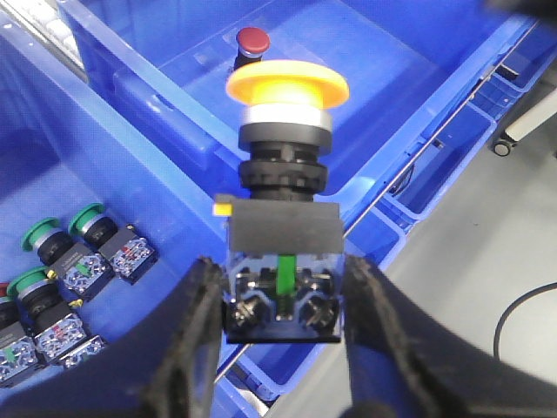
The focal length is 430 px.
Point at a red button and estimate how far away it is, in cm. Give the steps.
Position in the image: (254, 41)
Endpoints: (237, 40), (269, 40)
Size in pixels = 269 − 237 = 32 px
Physical size ≈ 3.7 cm
Distance from the camera = focal length × physical size ÷ size in pixels = 430 × 3.7 ÷ 32 = 49.7 cm
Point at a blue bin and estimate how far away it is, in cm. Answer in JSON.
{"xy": [159, 58], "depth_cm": 49.7}
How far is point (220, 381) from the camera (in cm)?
74.3
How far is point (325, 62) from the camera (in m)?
0.595
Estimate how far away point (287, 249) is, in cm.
11.9
